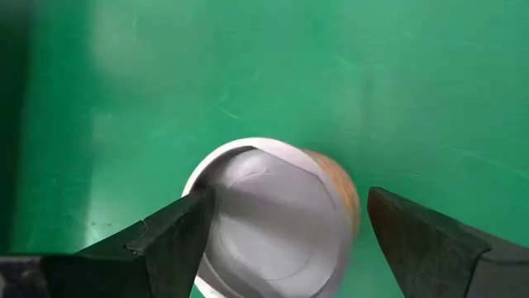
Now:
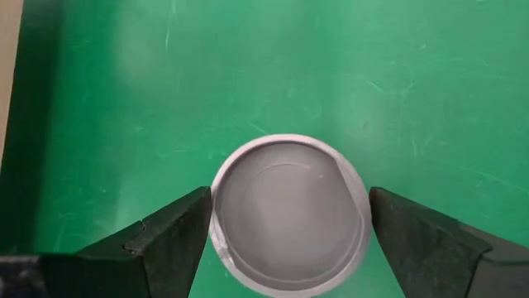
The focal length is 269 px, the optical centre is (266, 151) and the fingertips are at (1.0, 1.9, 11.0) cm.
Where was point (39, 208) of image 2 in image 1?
[13, 200]
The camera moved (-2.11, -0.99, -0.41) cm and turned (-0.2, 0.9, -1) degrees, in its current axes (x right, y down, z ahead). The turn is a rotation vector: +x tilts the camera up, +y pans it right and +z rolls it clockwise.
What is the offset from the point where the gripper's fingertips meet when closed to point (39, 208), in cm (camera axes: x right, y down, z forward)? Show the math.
Match in image 1: (13, 200)
Lens distortion: small
Without the rotation = (13, 200) rotated by (0.2, -0.9, 1) degrees = (4, 195)
Shift in x = 4 - 39 = -35 px
Pixels from centre = 4 - 266 = -262 px
Depth = (focal length * move right - pixels from centre * move ahead) / shift = (269 * (-2.11) - (-262) * (-0.41)) / (-35) = (-567.59 - 107.42) / (-35) = -675.01 / (-35) = 19.3 cm
Right of the camera ~ -16.6 cm
Down from the camera ~ 4.1 cm
Offset = (right, down, depth) - fingertips = (-16.6, 4.1, 19.3) - (1.0, 1.9, 11.0) = (-17.6, 2.2, 8.3) cm
Between the fingers? no
